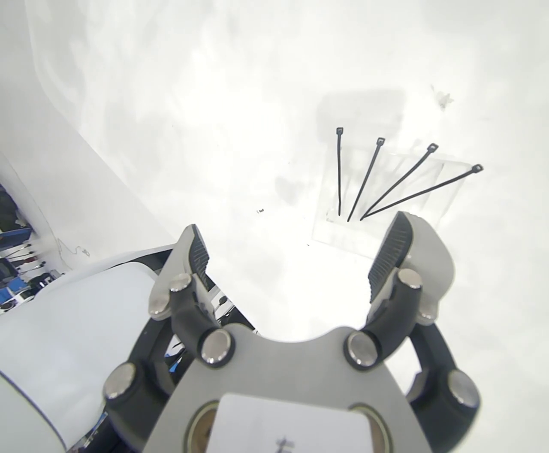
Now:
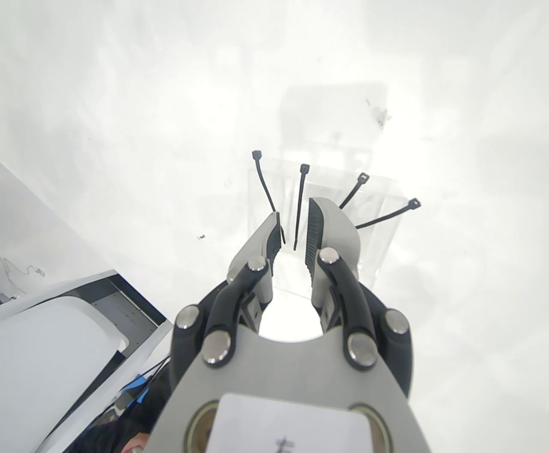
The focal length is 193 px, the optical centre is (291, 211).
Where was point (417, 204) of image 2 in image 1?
[480, 168]
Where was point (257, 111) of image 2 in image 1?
[329, 98]
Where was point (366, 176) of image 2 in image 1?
[435, 146]
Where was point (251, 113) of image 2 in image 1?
[323, 99]
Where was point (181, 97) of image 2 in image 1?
[261, 88]
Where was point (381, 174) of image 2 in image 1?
[439, 150]
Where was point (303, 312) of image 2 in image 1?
[349, 280]
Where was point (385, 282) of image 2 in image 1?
hidden
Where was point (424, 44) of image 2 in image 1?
[489, 37]
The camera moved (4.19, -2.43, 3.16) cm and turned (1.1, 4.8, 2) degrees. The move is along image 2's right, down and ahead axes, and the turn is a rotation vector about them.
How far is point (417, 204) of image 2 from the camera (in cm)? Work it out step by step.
In image 1: (480, 168)
Lens distortion: small
With the camera's turn undone = (480, 168) rotated by (-1.1, -4.8, -2) degrees = (449, 169)
Disparity in y = 169 - 204 = -35 px
Pixels from centre = 169 - 211 = -42 px
Depth = (focal length * move down - pixels from centre * move ahead) / disparity = (193 * (-2.43) - (-42) * 3.16) / (-35) = (-468.99 - (-132.72)) / (-35) = -336.27 / (-35) = 9.6 cm
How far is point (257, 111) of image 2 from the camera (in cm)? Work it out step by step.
In image 1: (329, 98)
Lens distortion: small
With the camera's turn undone = (329, 98) rotated by (-1.1, -4.8, -2) degrees = (308, 103)
Disparity in x = 308 - 257 = 51 px
Pixels from centre = 308 - 291 = 17 px
Depth = (focal length * move right - pixels from centre * move ahead) / disparity = (193 * 4.19 - 17 * 3.16) / 51 = (808.67 - 53.72) / 51 = 754.95 / 51 = 14.8 cm
